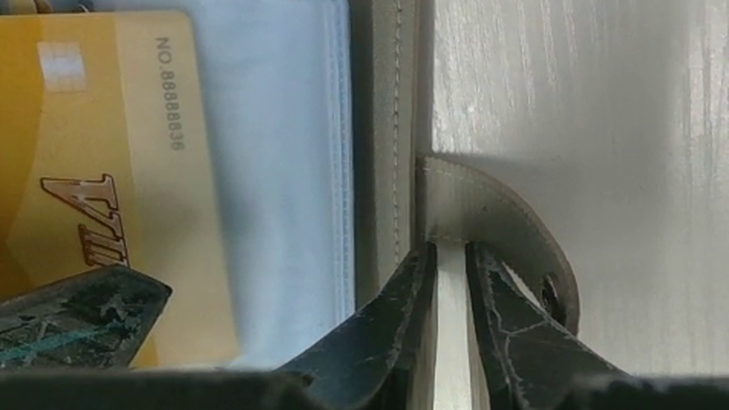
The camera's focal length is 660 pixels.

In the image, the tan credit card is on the left.
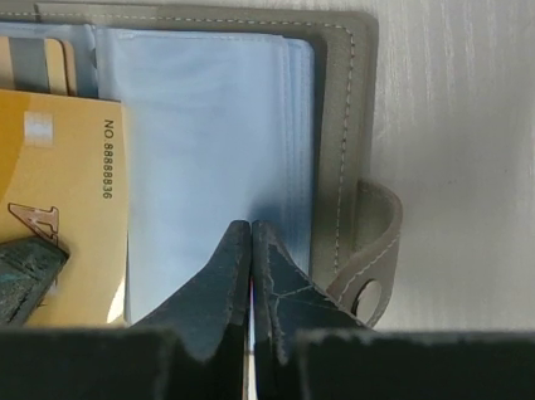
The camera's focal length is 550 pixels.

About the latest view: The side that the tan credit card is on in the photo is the left.
